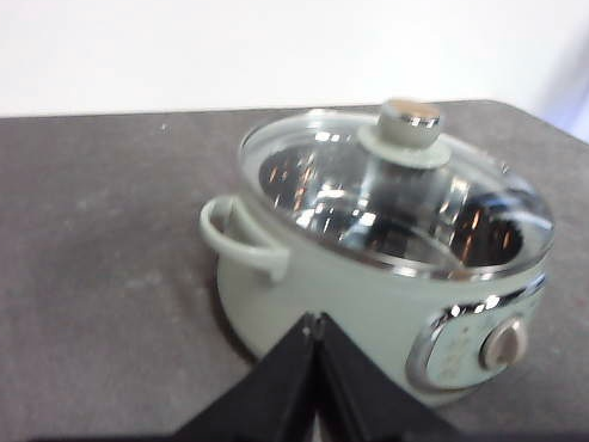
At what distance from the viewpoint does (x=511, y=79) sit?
43.97 inches

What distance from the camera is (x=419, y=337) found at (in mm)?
332

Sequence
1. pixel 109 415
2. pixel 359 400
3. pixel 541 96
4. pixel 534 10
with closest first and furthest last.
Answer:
pixel 359 400 < pixel 109 415 < pixel 534 10 < pixel 541 96

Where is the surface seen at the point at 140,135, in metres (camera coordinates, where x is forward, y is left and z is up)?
(0.713, 0.200, 0.111)

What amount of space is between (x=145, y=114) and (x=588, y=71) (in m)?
1.020

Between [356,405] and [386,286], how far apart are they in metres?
0.236

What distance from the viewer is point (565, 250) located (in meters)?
0.647

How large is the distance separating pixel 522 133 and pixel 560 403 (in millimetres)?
669

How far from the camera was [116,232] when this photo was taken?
1.732 ft

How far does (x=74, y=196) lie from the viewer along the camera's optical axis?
57.0 centimetres

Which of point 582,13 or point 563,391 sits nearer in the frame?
point 563,391

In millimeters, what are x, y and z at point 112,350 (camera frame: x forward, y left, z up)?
(403, 132, -95)

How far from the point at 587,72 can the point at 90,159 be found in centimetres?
112.1

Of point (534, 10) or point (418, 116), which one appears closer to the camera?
point (418, 116)

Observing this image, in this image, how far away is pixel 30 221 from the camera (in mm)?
521

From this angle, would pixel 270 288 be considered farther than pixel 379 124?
No

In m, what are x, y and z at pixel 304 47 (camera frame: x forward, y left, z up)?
(0.851, -0.015, 0.272)

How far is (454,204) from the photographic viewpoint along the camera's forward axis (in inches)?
17.84

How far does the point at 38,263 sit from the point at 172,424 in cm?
20.3

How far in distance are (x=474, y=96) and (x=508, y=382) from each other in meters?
0.773

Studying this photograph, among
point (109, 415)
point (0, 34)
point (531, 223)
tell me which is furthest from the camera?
point (0, 34)

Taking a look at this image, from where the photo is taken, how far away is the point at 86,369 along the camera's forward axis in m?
0.384

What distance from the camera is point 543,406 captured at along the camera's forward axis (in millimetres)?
425
